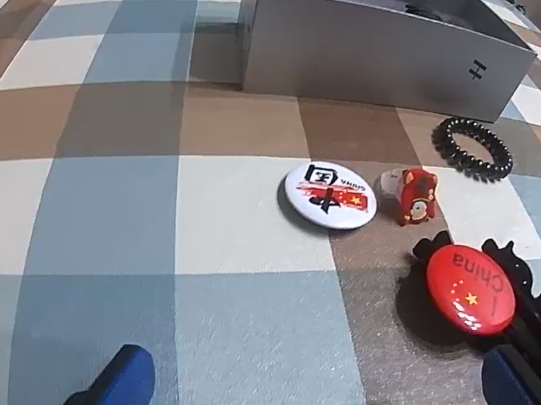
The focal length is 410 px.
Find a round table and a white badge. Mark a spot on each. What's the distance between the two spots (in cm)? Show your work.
Round table: at (119, 184), depth ≈ 16.5 cm
White badge: at (329, 197), depth ≈ 17.9 cm
Difference in the image plane ≈ 9.3 cm
Depth difference = 17.9 − 16.5 = 1.4 cm
Total distance = √(difference in the image plane² + depth difference²) = √(9.3² + 1.4²) = 9.4 cm
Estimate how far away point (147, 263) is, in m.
0.147
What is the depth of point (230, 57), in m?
0.240
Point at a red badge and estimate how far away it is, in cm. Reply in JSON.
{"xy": [470, 293], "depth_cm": 15.2}
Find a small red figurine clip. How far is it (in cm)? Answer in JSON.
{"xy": [415, 197], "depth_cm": 18.4}
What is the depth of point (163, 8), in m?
0.267
